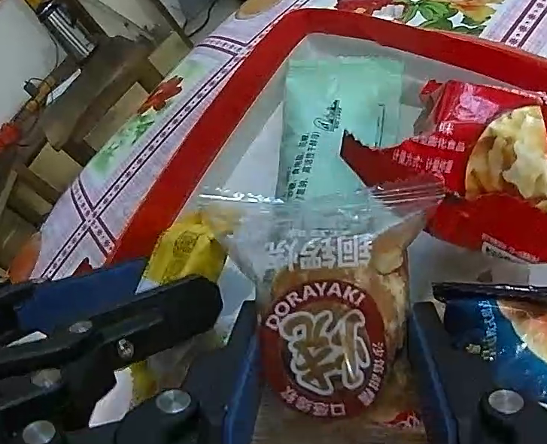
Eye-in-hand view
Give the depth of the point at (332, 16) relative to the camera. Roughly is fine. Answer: About 186 millimeters.
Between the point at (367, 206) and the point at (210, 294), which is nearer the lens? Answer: The point at (367, 206).
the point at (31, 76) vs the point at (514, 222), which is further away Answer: The point at (31, 76).
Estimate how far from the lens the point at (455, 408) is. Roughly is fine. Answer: About 76 millimeters.
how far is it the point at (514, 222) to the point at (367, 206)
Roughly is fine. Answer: About 38 millimeters.
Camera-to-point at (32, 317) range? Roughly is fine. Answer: About 146 millimeters.
